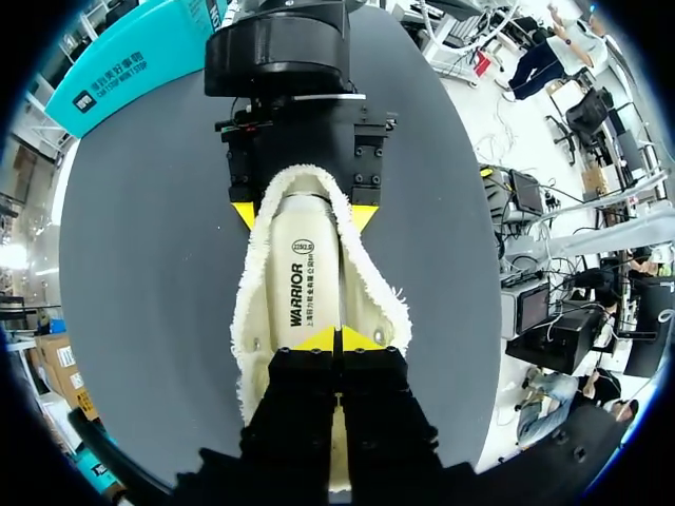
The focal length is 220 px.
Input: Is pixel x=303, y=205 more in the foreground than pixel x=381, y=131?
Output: no
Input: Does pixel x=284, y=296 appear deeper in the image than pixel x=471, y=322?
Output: no
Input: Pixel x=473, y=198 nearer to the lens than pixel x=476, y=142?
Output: yes
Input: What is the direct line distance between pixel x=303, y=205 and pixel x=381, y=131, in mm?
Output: about 74 millimeters
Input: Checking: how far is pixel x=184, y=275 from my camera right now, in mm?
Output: about 177 millimeters
